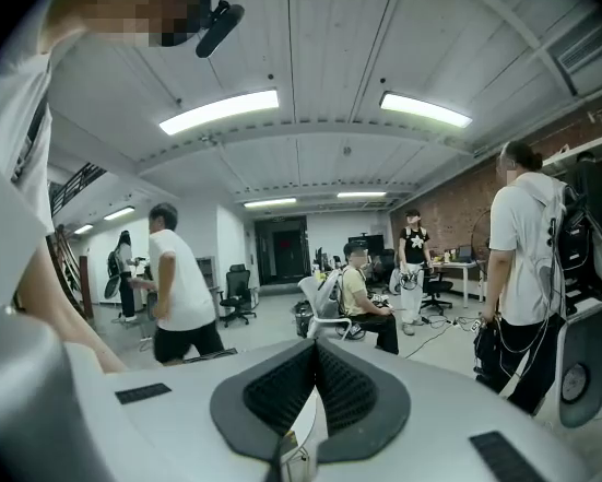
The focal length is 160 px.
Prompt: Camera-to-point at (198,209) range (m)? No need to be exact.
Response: In camera coordinates, the point at (198,209) has a depth of 3.2 m.

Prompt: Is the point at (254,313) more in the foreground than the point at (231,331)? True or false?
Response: False

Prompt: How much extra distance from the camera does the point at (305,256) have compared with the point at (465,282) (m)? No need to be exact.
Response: Relative to the camera, the point at (305,256) is deeper than the point at (465,282) by 3.0 m.

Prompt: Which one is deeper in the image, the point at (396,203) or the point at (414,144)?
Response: Looking at the point at (414,144) and the point at (396,203), the one further back is the point at (396,203).

